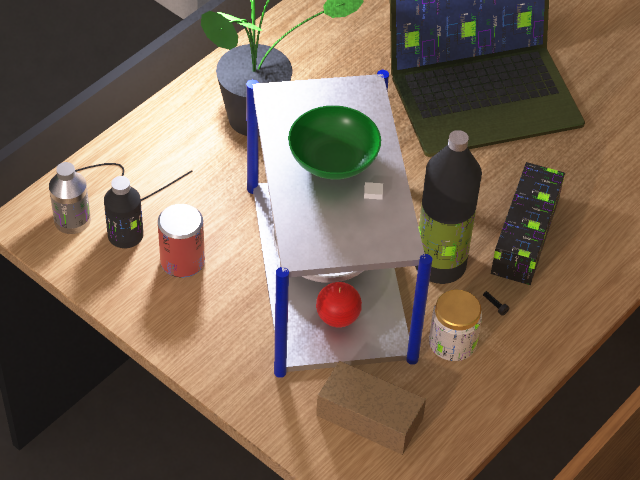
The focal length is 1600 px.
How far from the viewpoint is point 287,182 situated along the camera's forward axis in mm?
2446

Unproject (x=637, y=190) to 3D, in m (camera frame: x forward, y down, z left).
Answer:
(2.805, -0.087, -0.557)

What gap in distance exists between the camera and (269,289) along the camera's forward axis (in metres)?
2.62

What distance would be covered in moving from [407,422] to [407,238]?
0.920ft

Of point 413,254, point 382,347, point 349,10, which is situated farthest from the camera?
point 349,10

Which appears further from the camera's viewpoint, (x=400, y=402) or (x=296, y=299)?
(x=296, y=299)

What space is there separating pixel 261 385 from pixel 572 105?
0.83m

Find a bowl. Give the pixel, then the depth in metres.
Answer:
(334, 141), 2.497 metres

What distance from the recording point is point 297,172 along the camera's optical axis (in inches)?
96.84

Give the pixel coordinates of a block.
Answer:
(373,190)

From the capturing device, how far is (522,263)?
2629mm

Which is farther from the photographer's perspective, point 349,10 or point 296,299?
point 349,10

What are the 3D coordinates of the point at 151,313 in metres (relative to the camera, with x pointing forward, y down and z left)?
(2.603, 0.120, 0.274)

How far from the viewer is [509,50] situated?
117.66 inches

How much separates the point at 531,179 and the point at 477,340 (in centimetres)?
32.9

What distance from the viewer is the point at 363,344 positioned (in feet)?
8.40

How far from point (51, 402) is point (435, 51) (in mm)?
1061

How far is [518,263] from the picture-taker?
8.636ft

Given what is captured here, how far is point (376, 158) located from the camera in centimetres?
248.3
